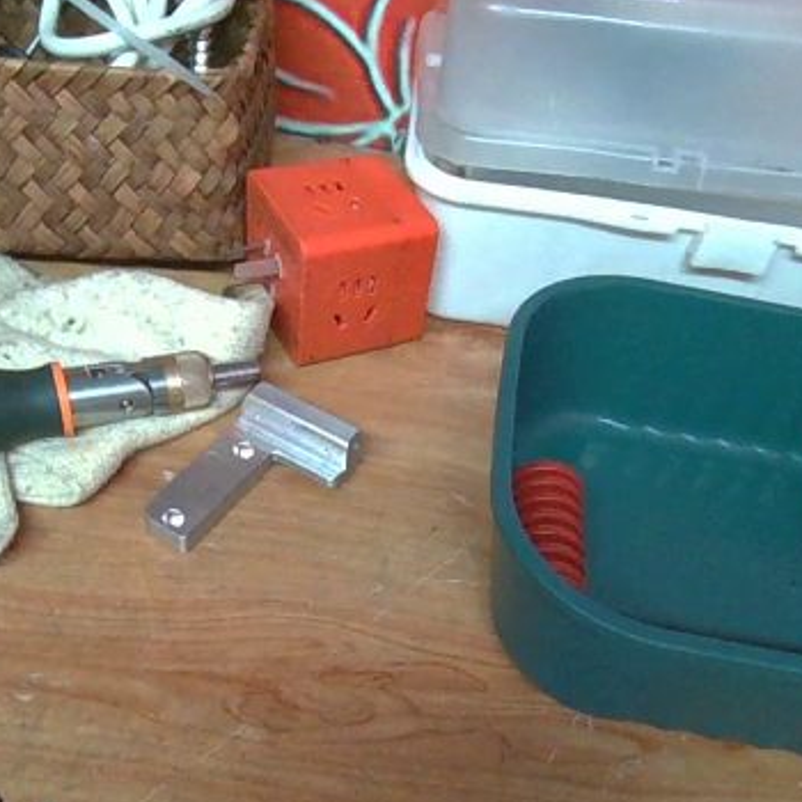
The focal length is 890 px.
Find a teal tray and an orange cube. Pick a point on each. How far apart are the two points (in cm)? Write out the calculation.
Teal tray: pixel (796, 686), depth ≈ 23.8 cm
Orange cube: pixel (342, 255), depth ≈ 33.5 cm
Offset across the image ≈ 19.4 cm
Depth offset = 33.5 − 23.8 = 9.7 cm
Distance = √(offset across the image² + depth offset²) = √(19.4² + 9.7²) = 21.7 cm
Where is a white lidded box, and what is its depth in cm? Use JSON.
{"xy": [750, 113], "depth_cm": 32.8}
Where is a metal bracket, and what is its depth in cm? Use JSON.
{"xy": [246, 461], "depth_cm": 32.2}
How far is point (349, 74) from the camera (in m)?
0.51
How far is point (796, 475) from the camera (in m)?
0.37
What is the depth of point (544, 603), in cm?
24.2
